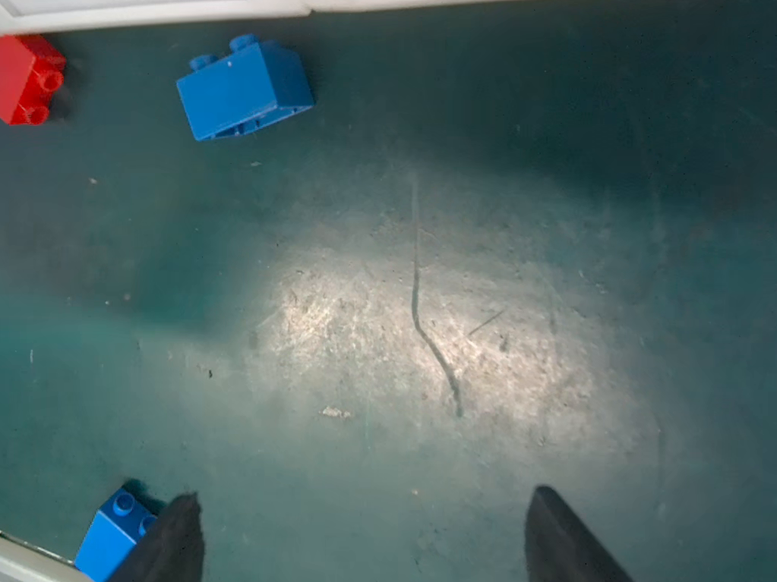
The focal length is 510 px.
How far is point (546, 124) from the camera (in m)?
0.165
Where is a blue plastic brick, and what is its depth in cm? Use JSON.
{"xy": [124, 521], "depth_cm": 24.0}
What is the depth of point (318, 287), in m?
0.201
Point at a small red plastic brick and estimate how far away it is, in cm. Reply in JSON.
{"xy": [7, 69], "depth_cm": 20.5}
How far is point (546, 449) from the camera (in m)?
0.187
